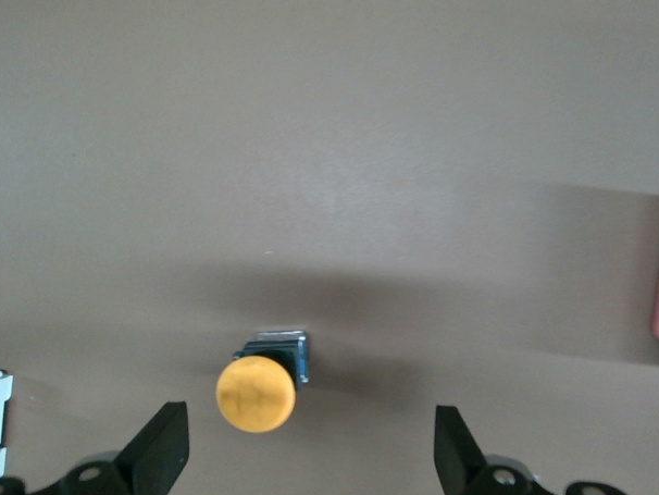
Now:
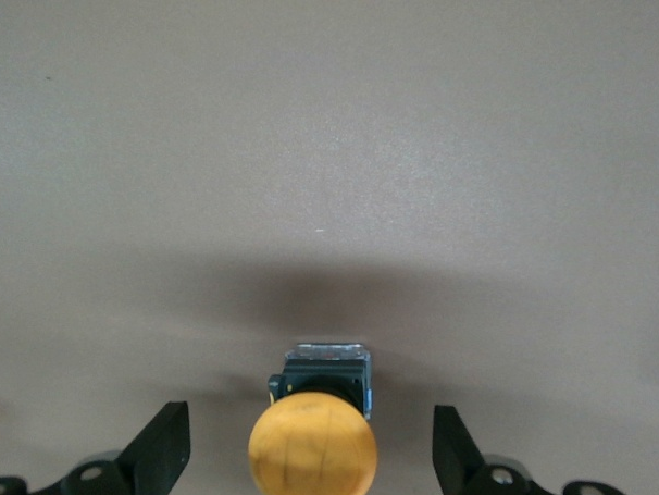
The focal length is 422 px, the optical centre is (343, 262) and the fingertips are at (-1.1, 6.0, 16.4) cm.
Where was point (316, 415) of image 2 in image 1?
[254, 368]
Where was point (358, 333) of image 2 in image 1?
[304, 323]
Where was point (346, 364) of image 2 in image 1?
[285, 343]
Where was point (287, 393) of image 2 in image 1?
[240, 358]
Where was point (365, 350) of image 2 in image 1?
[303, 334]
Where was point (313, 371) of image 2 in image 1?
[263, 348]
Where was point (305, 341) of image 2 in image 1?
[263, 330]
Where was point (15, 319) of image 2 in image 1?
[61, 319]
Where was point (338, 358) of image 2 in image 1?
[282, 339]
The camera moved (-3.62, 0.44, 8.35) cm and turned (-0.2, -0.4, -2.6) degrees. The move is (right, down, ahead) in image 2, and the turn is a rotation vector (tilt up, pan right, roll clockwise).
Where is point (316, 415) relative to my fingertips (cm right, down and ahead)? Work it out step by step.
Same point in image 1: (254, 368)
Lens distortion: small
Corrected for the turn = (254, 368) rotated by (0.2, 0.4, 2.6) degrees = (252, 362)
Parallax in x = 252 − 316 = -64 px
Pixels from centre = 252 − 343 = -91 px
Depth = (focal length × move right − pixels from centre × move ahead) / parallax = (422 × (-3.62) − (-91) × 8.35) / (-64) = (-1527.64 − (-759.85)) / (-64) = -767.79 / (-64) = 12.0 cm
Right of the camera = (x − centre x) × depth / focal length = (316 − 343) × 12.0 / 422 = -0.8 cm
Down from the camera = (y − centre y) × depth / focal length = (415 − 262) × 12.0 / 422 = 4.4 cm
Offset = (right, down, depth) − fingertips = (-0.8, 4.4, 12.0) − (-1.1, 6.0, 16.4) = (0.3, -1.6, -4.4) cm
If I closed now, would that point be between the fingertips? no
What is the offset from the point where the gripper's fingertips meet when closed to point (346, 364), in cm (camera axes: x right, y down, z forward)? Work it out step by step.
Same point in image 1: (285, 343)
Lens distortion: small
Corrected for the turn = (285, 343) rotated by (0.2, 0.4, 2.6) degrees = (284, 339)
Parallax in x = 284 − 346 = -62 px
Pixels from centre = 284 − 343 = -59 px
Depth = (focal length × move right − pixels from centre × move ahead) / parallax = (422 × (-3.62) − (-59) × 8.35) / (-62) = (-1527.64 − (-492.65)) / (-62) = -1034.99 / (-62) = 16.7 cm
Right of the camera = (x − centre x) × depth / focal length = (346 − 343) × 16.7 / 422 = 0.1 cm
Down from the camera = (y − centre y) × depth / focal length = (364 − 262) × 16.7 / 422 = 4.0 cm
Offset = (right, down, depth) − fingertips = (0.1, 4.0, 16.7) − (-1.1, 6.0, 16.4) = (1.2, -2.0, 0.3) cm
If I closed now, would that point be between the fingertips? no
